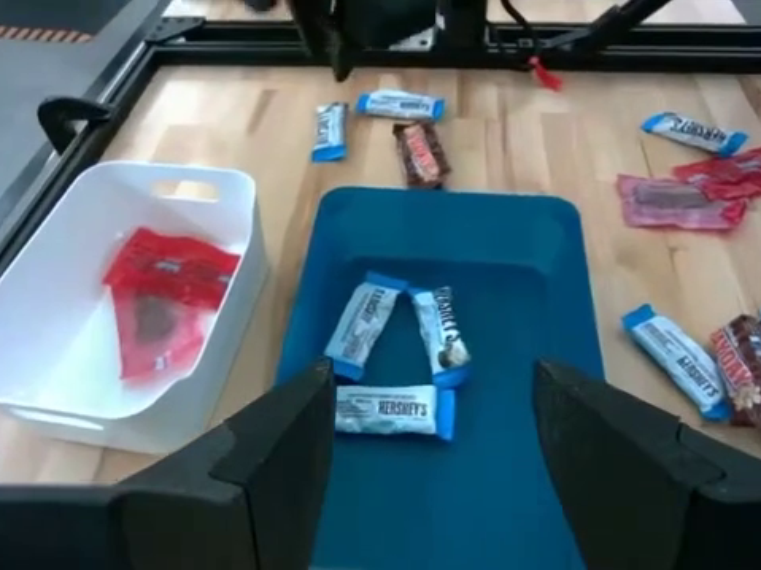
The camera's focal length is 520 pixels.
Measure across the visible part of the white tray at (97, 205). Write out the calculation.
Real size ≈ 15.3 cm
Edge pixels: (19, 252), (241, 341)
Size in the image = √((241 − 19)² + (341 − 252)²) = 239 px
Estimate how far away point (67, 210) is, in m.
0.365
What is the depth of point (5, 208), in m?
1.755
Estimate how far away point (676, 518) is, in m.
0.061
